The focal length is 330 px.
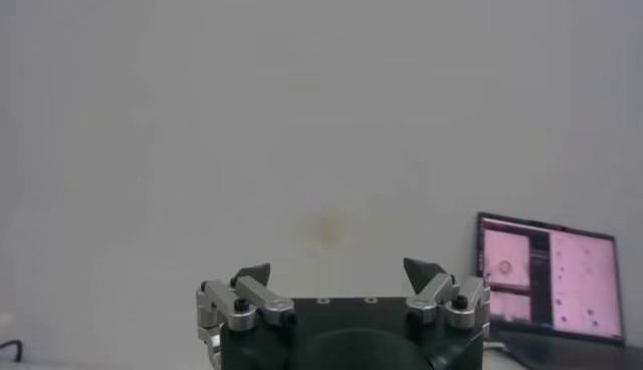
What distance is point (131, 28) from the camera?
0.700 metres

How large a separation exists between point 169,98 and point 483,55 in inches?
29.16

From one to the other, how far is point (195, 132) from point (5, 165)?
1.175ft

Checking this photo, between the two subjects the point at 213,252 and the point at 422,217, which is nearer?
the point at 213,252

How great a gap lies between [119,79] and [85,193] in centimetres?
24.3

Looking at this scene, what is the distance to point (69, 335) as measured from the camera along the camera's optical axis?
2.008 feet

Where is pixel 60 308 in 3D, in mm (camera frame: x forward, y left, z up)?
(615, 495, -219)

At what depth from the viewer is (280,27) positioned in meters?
0.743

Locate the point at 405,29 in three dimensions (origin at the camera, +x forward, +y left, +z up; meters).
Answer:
(0.788, -0.195, 0.386)

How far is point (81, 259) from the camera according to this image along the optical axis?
2.071 ft

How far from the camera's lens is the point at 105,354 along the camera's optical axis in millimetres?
616

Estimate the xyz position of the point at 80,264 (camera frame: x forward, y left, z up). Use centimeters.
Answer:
(63.0, 46.8, -14.2)

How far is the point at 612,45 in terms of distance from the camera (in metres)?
0.865

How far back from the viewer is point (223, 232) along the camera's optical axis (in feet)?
2.212

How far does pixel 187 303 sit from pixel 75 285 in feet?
0.687

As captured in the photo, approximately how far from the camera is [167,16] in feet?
2.342

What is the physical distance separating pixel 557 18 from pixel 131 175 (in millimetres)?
1093

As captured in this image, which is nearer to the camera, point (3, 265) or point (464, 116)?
point (3, 265)

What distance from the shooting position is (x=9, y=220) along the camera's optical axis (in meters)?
0.623

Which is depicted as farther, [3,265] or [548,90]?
[548,90]

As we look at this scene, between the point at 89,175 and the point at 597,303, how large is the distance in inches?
44.39
